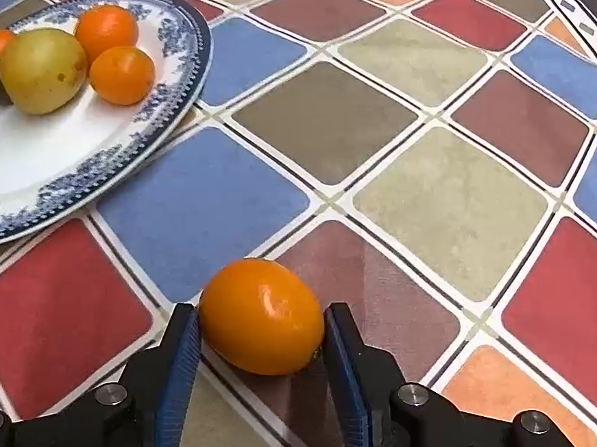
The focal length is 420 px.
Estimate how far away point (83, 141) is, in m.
0.20
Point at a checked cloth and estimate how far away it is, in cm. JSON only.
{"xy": [452, 196], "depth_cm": 16.4}
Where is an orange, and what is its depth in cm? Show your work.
Position in the image: (261, 317)
Endpoints: (216, 274), (308, 365)
Apparent size = √((308 - 216)² + (365 - 274)²) = 129 px
True size ≈ 3.6 cm
Distance = focal length × true size / apparent size = 420 × 3.6 / 129 = 11.7 cm
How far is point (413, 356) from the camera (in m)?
0.13
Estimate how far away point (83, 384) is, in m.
0.13
